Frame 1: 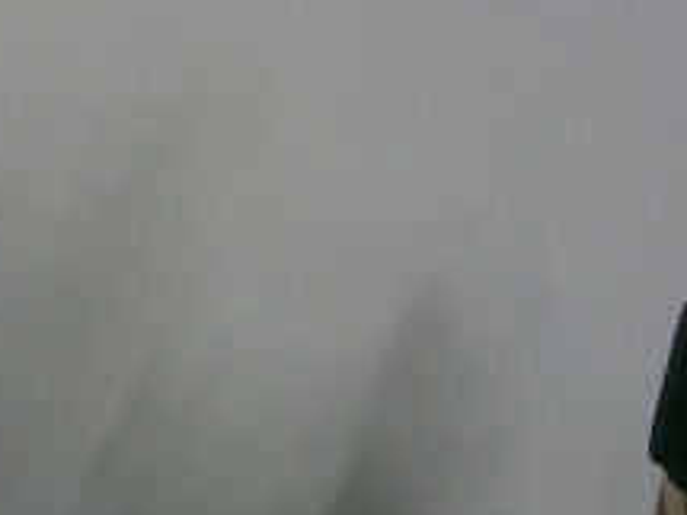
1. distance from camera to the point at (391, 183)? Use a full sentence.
The camera sees the point at (391, 183) at a depth of 6.5 inches.
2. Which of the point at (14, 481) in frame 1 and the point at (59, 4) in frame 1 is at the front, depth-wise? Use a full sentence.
Weighing the point at (14, 481) in frame 1 against the point at (59, 4) in frame 1 for camera distance, the nearer is the point at (14, 481) in frame 1.
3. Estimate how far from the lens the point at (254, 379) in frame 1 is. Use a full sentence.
The point at (254, 379) in frame 1 is at a depth of 5.5 inches.
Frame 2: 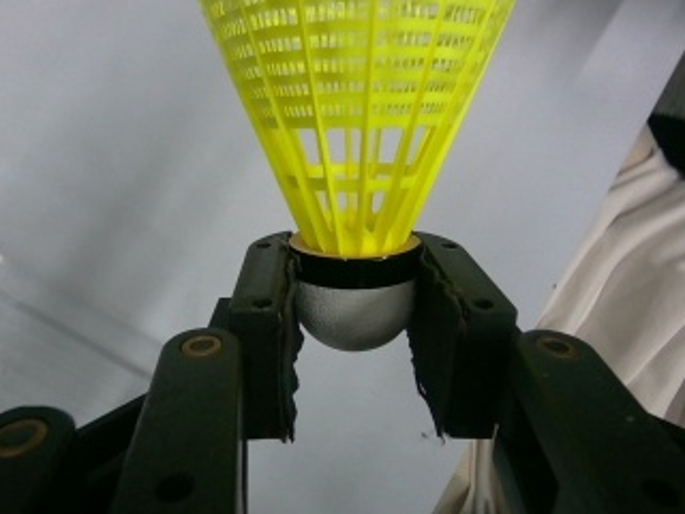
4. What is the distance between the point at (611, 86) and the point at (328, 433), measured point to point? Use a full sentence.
The point at (611, 86) and the point at (328, 433) are 11.6 inches apart.
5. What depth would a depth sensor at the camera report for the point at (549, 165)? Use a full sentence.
The point at (549, 165) appears at a camera distance of 12.4 inches.
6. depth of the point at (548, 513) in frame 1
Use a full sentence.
The point at (548, 513) in frame 1 has a depth from the camera of 5.8 inches.
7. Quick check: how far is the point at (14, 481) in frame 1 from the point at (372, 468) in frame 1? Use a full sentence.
The Euclidean distance from the point at (14, 481) in frame 1 to the point at (372, 468) in frame 1 measures 2.7 inches.
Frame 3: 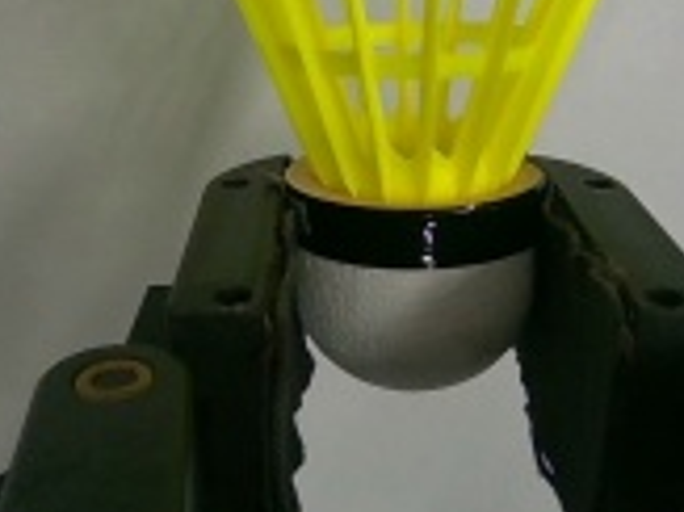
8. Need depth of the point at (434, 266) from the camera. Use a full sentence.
The distance between the lens and the point at (434, 266) is 3.0 inches.
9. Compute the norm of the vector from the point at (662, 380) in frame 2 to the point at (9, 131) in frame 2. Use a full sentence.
From the point at (662, 380) in frame 2 to the point at (9, 131) in frame 2 it is 17.0 inches.
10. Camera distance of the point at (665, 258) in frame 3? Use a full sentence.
In camera coordinates, the point at (665, 258) in frame 3 has a depth of 3.0 inches.
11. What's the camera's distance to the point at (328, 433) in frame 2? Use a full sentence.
Along the camera's viewing axis, the point at (328, 433) in frame 2 is 10.9 inches out.
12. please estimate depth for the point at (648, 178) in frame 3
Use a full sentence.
The range from the camera to the point at (648, 178) in frame 3 is 6.6 inches.
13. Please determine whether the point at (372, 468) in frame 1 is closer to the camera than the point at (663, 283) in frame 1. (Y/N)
Y
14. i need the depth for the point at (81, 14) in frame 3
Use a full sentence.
The distance between the lens and the point at (81, 14) in frame 3 is 5.5 inches.
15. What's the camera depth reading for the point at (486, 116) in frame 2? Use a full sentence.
The point at (486, 116) in frame 2 lies at roughly 11.9 inches from the camera.
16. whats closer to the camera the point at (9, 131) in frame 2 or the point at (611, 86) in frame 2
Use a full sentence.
Out of the point at (9, 131) in frame 2 and the point at (611, 86) in frame 2, closest to the camera is the point at (9, 131) in frame 2.
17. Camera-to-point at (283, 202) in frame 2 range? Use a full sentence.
The distance between the camera and the point at (283, 202) in frame 2 comes out to 10.5 inches.
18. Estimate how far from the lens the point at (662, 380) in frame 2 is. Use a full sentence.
The range from the camera to the point at (662, 380) in frame 2 is 13.1 inches.
